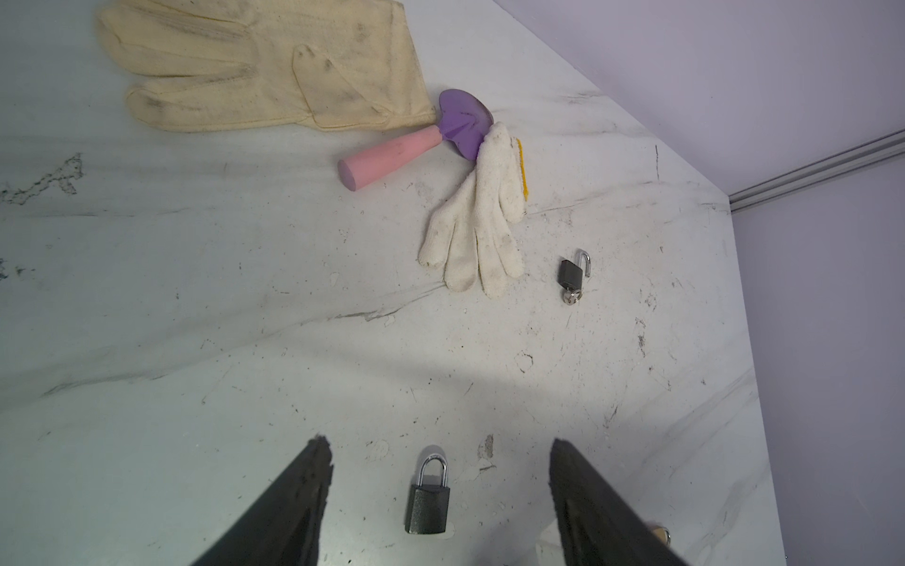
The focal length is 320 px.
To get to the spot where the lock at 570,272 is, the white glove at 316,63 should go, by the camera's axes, 26.3 centimeters to the right, 16.8 centimeters down and 10.1 centimeters forward.
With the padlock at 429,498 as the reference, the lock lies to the right in the picture.
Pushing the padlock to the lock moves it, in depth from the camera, farther
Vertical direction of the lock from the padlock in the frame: up
